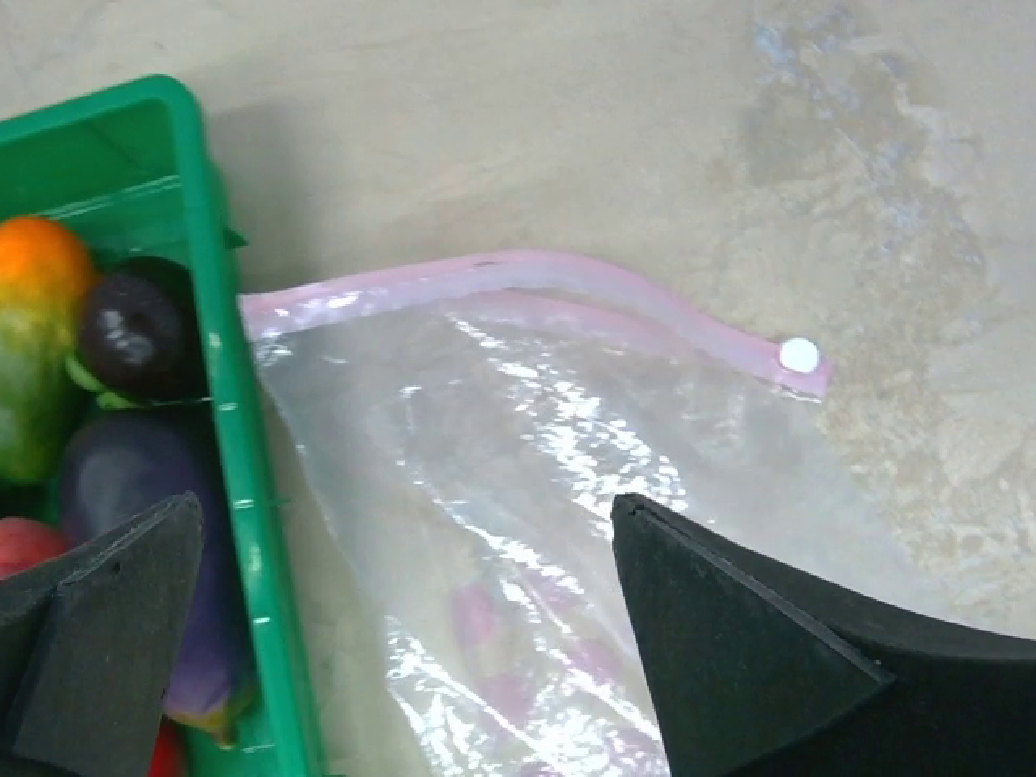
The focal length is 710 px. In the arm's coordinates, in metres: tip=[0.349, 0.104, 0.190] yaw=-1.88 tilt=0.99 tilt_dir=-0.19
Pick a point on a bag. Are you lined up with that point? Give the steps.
Bag: pixel (501, 387)
Where the gripper would land if lowered straight down: (480, 517)
Error right in the image ≈ 0.011 m
Error up in the image ≈ 0.059 m
Image right, in the arm's axes = (cos(yaw), sin(yaw)) = (cos(-1.88), sin(-1.88)) = (-0.304, -0.953)
Image up, in the arm's axes = (-sin(yaw), cos(yaw)) = (0.953, -0.304)
Move = error right * image right + error up * image up = 0.011 * (-0.304, -0.953) + 0.059 * (0.953, -0.304) = (0.053, -0.028) m
Target = tip + move = (0.349, 0.104) + (0.053, -0.028) = (0.402, 0.076) m
Distance to move = sqrt(0.053^2 + (-0.028)^2) = 0.060 m
Lined up (within 0.02 m)? 0.060 >= 0.02, so no
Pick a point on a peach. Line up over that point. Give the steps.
Peach: pixel (10, 543)
Where the gripper would land if lowered straight down: (480, 517)
Error right in the image ≈ -0.190 m
Error up in the image ≈ -0.010 m
Image right, in the arm's axes = (cos(yaw), sin(yaw)) = (cos(-1.88), sin(-1.88)) = (-0.304, -0.953)
Image up, in the arm's axes = (-sin(yaw), cos(yaw)) = (0.953, -0.304)
Move = error right * image right + error up * image up = -0.190 * (-0.304, -0.953) + (-0.010) * (0.953, -0.304) = (0.048, 0.184) m
Target = tip + move = (0.349, 0.104) + (0.048, 0.184) = (0.397, 0.288) m
Distance to move = sqrt(0.048^2 + 0.184^2) = 0.190 m
Already lined up (within 0.02 m)? 0.190 >= 0.02, so no
